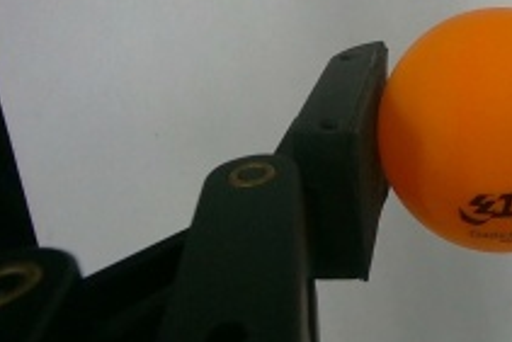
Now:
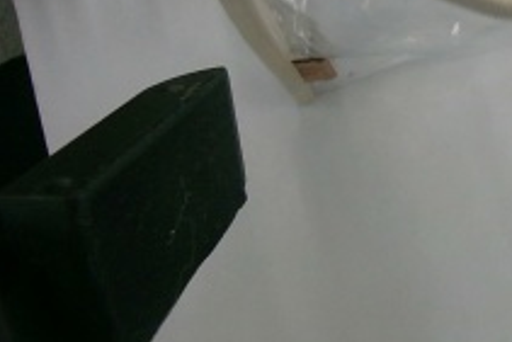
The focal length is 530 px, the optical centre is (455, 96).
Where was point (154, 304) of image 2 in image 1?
on the gripper
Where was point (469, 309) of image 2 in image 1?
out of view
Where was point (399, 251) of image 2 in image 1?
hidden
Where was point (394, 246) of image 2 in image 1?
hidden
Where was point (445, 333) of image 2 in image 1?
hidden
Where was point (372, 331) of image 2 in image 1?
hidden
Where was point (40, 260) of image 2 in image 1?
on the gripper
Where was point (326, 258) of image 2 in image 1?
hidden
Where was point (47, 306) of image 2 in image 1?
on the gripper
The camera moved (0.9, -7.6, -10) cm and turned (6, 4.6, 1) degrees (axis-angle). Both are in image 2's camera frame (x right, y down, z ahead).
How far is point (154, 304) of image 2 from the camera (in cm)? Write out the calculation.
In image 1: it moves with the camera, so can't triangulate
Estimated depth: about 6.5 cm
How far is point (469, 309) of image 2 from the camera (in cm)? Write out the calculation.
In image 1: out of view, so can't triangulate
Estimated depth: about 29.4 cm
